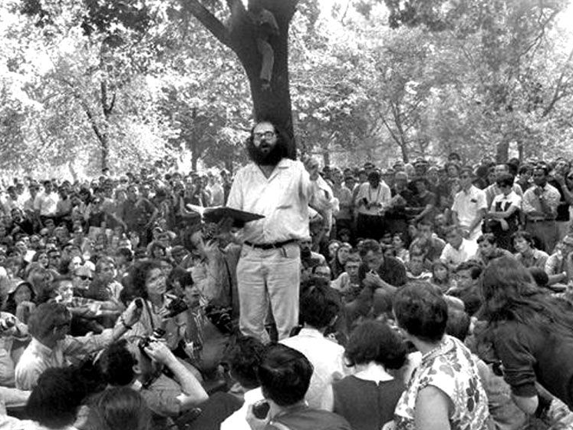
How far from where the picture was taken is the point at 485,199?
36.4 feet

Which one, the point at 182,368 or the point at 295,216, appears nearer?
the point at 182,368

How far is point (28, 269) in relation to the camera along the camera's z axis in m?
10.4

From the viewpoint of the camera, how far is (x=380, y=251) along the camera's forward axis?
874cm

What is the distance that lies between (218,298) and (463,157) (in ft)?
88.1

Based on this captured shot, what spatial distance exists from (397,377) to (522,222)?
739 cm

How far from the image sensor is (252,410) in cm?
373

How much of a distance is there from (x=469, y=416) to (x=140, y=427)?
143 cm

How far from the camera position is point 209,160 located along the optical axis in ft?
125

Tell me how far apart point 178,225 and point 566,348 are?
42.8 feet

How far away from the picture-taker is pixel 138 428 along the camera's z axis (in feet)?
11.7

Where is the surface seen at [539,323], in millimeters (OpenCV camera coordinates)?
(1052, 451, 3358)

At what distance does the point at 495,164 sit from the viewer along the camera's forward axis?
13195 mm

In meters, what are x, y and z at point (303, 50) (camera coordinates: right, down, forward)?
(0.35, -3.39, 16.78)

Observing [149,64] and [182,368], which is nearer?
[182,368]

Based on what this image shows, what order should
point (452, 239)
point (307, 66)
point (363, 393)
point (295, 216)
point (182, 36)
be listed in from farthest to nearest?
point (307, 66) > point (182, 36) > point (452, 239) > point (295, 216) > point (363, 393)

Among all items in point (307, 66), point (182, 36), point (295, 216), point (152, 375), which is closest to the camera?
point (152, 375)

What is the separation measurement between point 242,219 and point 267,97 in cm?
475

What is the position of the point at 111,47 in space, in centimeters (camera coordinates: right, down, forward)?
(-242, -232, 1133)

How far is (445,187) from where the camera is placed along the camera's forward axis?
12671 mm

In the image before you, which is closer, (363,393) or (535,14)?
(363,393)

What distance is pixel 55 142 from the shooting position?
30072 mm

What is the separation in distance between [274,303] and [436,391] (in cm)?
271
